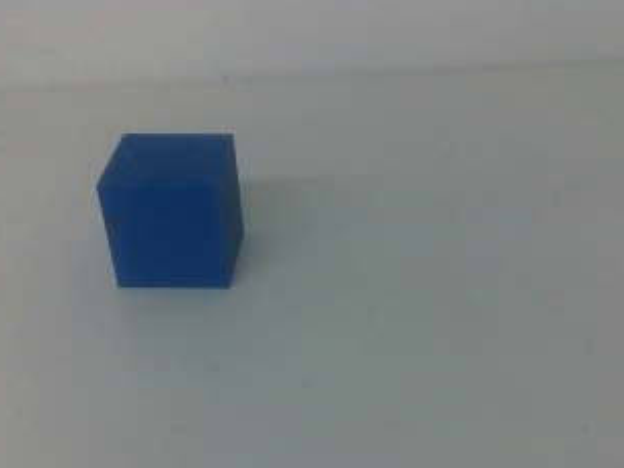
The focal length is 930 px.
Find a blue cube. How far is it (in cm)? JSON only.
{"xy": [167, 185], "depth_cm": 36.4}
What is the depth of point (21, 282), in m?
0.411
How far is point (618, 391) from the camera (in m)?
0.337
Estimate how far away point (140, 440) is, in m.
0.325
